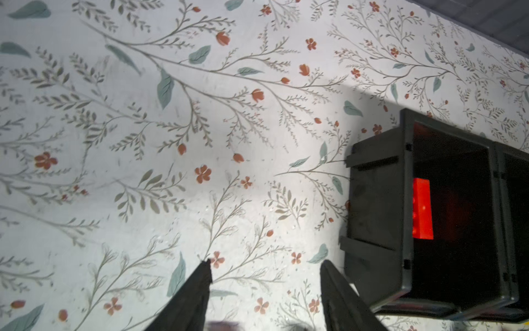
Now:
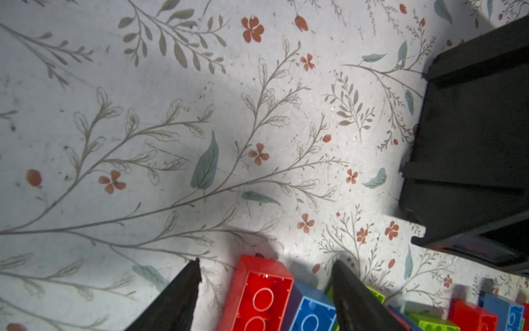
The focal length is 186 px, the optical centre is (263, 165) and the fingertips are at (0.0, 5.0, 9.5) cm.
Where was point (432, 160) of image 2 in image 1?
[362, 232]
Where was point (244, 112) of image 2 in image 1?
[202, 232]
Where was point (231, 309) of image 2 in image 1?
out of view
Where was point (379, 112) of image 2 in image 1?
[311, 200]
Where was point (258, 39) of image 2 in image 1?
[208, 179]
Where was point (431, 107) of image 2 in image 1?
[357, 185]
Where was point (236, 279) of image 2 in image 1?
out of view
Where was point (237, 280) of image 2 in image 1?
out of view
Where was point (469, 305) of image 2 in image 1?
out of view
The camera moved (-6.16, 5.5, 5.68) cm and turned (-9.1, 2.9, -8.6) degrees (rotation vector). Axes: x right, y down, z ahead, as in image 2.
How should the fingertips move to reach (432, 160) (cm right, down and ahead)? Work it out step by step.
Same point in image 1: (362, 232)
Lens distortion: small
Without the rotation = (362, 232) rotated by (9.1, -2.9, 8.6) degrees = (338, 211)
Parallax in x = 338 - 432 = -94 px
Pixels from centre = 338 - 263 = 75 px
Depth = (focal length * move right - pixels from centre * move ahead) / parallax = (186 * (-6.16) - 75 * 5.68) / (-94) = (-1145.76 - 426) / (-94) = -1571.76 / (-94) = 16.7 cm
Right of the camera = (x - centre x) * depth / focal length = (432 - 263) * 16.7 / 186 = 15.2 cm
Down from the camera = (y - centre y) * depth / focal length = (160 - 165) * 16.7 / 186 = -0.4 cm
Offset = (right, down, depth) - fingertips = (15.2, -0.4, 16.7) - (0.0, 5.0, 9.5) = (15.2, -5.4, 7.2) cm
Would the fingertips close on that exact spot? no
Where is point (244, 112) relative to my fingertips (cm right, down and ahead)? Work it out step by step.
Same point in image 1: (202, 232)
Lens distortion: small, but non-square pixels can throw off triangulation
Estimated depth: about 12.6 cm
Right of the camera: about -1.3 cm
Down from the camera: about -3.3 cm
Offset = (right, down, depth) - fingertips = (-1.3, -3.3, 12.6) - (0.0, 5.0, 9.5) = (-1.3, -8.3, 3.1) cm
Would the fingertips close on that exact spot? no
